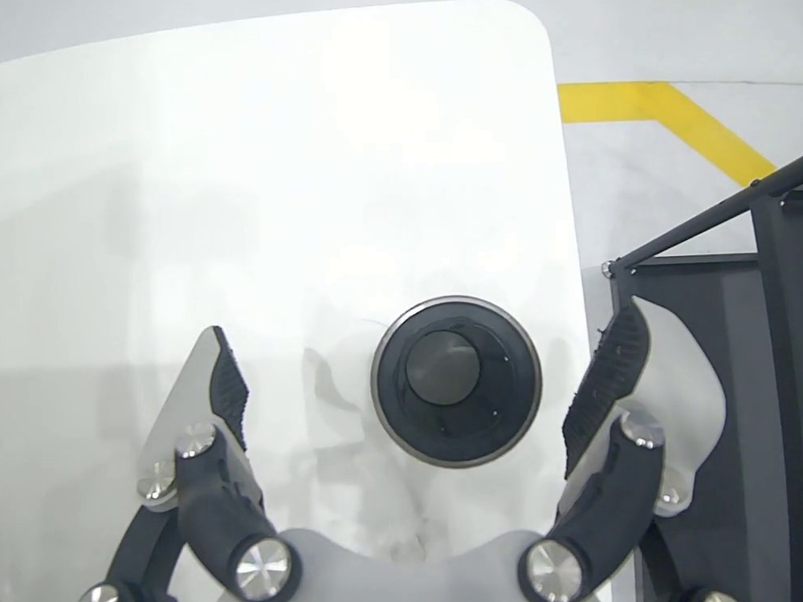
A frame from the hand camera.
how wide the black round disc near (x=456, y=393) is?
For the black round disc near (x=456, y=393), the width is 0.049 m.

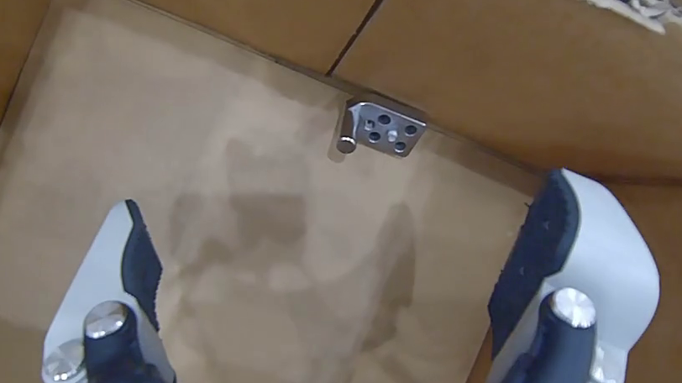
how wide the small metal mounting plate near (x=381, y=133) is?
For the small metal mounting plate near (x=381, y=133), the width is 0.027 m.

